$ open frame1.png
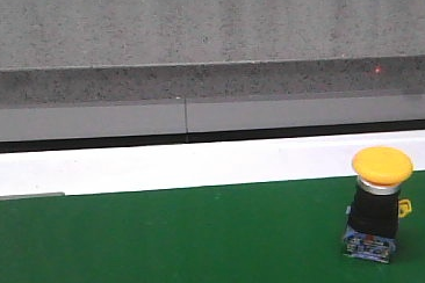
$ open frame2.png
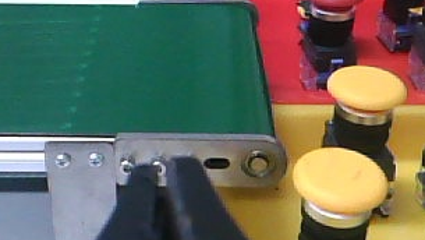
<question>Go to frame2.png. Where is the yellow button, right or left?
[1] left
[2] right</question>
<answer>[2]</answer>
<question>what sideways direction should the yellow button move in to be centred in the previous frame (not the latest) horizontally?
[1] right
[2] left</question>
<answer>[2]</answer>
